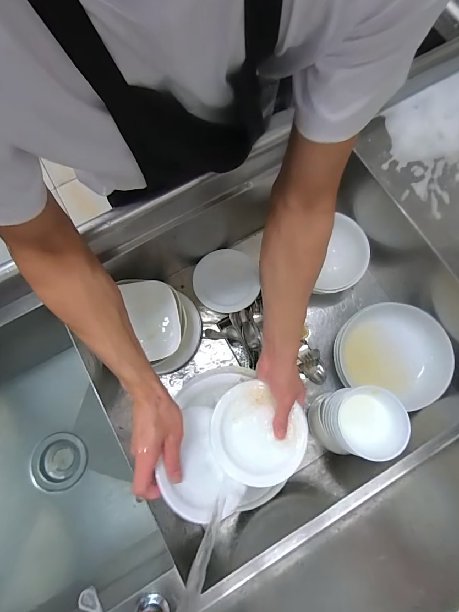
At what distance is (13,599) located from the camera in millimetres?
603

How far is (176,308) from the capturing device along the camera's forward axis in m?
0.606

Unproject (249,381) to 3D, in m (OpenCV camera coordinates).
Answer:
(0.033, 0.126, 0.524)

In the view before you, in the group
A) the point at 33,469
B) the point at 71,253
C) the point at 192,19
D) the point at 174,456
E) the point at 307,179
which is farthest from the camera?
the point at 33,469

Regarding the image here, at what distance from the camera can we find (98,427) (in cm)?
71.1

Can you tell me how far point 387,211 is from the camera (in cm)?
62.0

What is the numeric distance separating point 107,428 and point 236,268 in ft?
1.522

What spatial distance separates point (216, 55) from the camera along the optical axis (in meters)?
0.238

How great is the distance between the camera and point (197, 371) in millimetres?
698

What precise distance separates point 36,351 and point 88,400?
0.158m

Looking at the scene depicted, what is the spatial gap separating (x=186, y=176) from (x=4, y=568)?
82.5cm

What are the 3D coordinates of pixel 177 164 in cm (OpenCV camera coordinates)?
(-8.4, -23.0, 51.4)

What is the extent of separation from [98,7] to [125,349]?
12.96 inches

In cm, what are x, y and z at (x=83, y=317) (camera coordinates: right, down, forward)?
(-18.0, 1.5, 39.1)

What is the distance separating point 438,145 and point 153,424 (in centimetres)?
70.3

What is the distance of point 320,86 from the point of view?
258 millimetres

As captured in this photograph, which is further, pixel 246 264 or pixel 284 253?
pixel 246 264

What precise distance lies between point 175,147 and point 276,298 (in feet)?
0.960

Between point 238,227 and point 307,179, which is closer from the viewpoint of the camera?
point 307,179

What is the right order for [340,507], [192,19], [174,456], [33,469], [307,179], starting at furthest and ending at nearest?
[33,469] > [340,507] > [174,456] > [307,179] > [192,19]

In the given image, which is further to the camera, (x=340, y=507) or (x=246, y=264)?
(x=246, y=264)

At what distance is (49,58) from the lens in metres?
0.195

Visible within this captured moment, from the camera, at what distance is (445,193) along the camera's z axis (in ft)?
1.888
